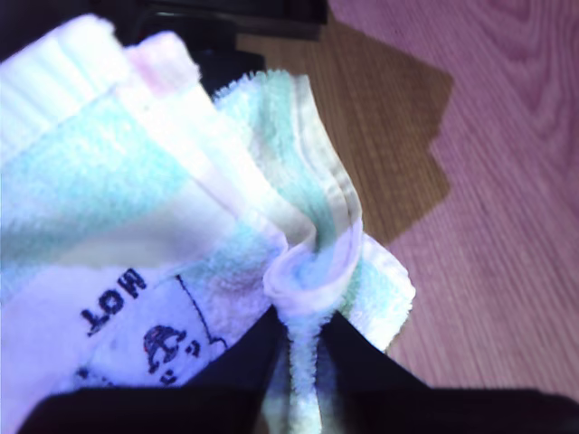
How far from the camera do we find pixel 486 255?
0.164 meters

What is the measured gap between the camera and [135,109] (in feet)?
0.329

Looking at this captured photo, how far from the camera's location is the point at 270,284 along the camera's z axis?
0.368ft

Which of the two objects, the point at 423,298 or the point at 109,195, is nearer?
the point at 109,195

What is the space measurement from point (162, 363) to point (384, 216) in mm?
97

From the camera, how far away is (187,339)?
0.376ft

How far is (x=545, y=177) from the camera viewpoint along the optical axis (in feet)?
0.596

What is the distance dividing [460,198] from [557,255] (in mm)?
45

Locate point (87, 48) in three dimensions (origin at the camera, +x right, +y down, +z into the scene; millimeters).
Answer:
(-47, -38, 92)

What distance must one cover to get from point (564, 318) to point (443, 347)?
0.171 feet

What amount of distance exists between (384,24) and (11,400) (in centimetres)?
20.7

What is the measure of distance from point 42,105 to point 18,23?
1.6 cm

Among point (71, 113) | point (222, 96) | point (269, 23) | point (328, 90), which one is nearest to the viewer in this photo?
point (71, 113)

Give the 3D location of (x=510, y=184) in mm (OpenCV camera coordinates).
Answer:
(93, -15, 178)

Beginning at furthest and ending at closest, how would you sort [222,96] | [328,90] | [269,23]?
[328,90]
[269,23]
[222,96]

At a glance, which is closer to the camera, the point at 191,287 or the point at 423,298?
the point at 191,287

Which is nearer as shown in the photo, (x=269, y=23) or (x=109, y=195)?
(x=109, y=195)

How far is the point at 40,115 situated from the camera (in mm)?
89

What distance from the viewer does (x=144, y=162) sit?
0.336ft

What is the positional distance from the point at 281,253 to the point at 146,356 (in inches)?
1.85

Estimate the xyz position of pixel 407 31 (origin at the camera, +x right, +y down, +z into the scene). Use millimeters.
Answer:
(55, -93, 203)

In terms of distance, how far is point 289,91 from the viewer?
12.9 cm

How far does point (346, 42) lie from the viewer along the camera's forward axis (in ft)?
0.640
